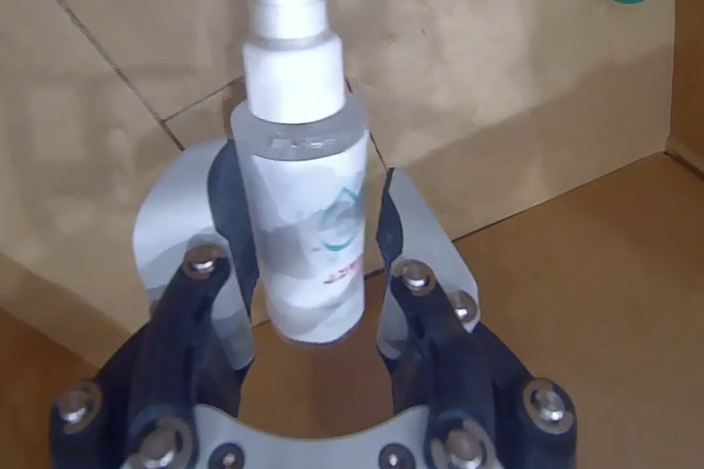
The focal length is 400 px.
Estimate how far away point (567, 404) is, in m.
0.070
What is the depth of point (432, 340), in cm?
7.9
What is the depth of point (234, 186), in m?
0.118
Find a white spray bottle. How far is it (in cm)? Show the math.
Position in the image: (299, 131)
Opposite edges: (234, 139), (364, 113)
Span in pixels = √((364 − 234)² + (139 − 113)²) = 133 px
Real span ≈ 3.6 cm
Depth = focal length × real span / span in pixels = 400 × 3.6 / 133 = 10.8 cm
